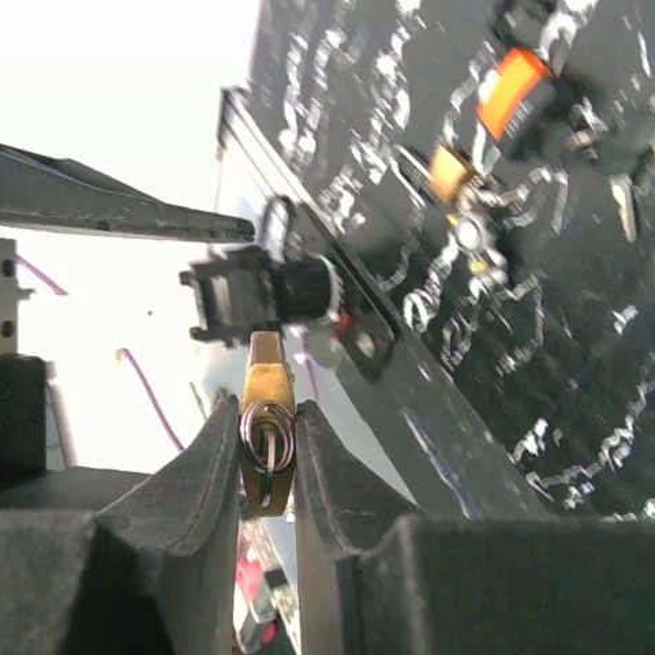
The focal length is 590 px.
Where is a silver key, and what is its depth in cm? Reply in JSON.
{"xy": [618, 180], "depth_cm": 29.3}
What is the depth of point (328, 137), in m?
0.541
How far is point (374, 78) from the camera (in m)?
0.463
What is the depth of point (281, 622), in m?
0.899
